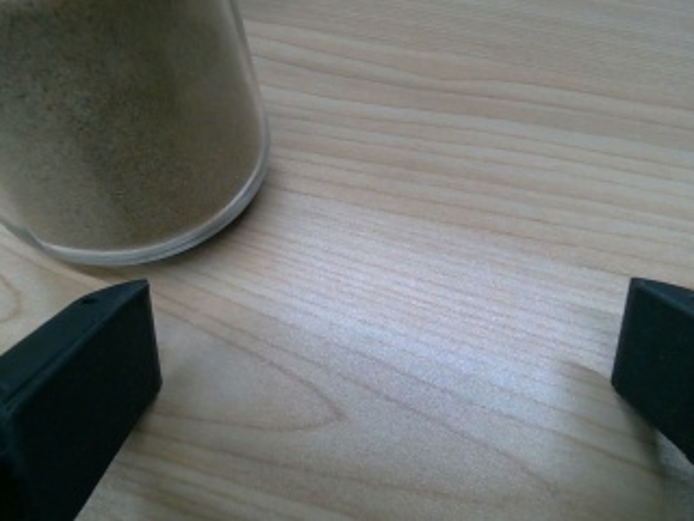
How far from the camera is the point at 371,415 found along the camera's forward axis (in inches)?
5.01

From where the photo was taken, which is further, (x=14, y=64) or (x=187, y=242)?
(x=187, y=242)

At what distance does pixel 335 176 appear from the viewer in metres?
0.180

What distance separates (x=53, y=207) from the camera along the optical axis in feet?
0.422

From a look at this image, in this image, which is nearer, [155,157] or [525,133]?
[155,157]

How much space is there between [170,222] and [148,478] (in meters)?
0.071

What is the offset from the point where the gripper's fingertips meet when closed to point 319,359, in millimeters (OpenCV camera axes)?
(-15, 22, 25)

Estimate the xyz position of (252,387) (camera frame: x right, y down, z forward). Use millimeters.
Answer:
(-27, 36, 132)

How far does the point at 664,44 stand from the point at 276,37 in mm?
189

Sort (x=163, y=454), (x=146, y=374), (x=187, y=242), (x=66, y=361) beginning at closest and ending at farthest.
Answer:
(x=66, y=361), (x=146, y=374), (x=163, y=454), (x=187, y=242)

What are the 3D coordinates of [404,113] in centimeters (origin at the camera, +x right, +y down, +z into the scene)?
(2.4, -6.2, 20.0)

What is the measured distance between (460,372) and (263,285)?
66 mm

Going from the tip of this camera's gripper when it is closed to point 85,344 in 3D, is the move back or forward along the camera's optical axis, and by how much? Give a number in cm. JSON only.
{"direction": "back", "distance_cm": 3.9}

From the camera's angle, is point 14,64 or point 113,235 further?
point 113,235

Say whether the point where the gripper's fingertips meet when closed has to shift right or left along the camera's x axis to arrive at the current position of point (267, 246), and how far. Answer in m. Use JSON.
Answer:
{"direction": "left", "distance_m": 0.034}

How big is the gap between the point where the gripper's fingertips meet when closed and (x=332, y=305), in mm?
38

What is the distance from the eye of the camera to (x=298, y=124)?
0.199 m

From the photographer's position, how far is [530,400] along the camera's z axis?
0.421 ft

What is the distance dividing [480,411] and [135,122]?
117mm

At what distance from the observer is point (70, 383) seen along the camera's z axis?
0.069 m

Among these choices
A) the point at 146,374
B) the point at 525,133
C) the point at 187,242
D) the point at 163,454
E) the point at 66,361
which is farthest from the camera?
the point at 525,133

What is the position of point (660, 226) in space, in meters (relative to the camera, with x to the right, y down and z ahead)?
(0.107, -0.011, 0.161)

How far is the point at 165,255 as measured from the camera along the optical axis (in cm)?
14.9

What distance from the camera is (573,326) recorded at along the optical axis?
141 mm

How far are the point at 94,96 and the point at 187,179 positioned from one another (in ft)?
0.111

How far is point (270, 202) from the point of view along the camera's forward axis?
17.3cm

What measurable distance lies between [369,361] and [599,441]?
0.063 m
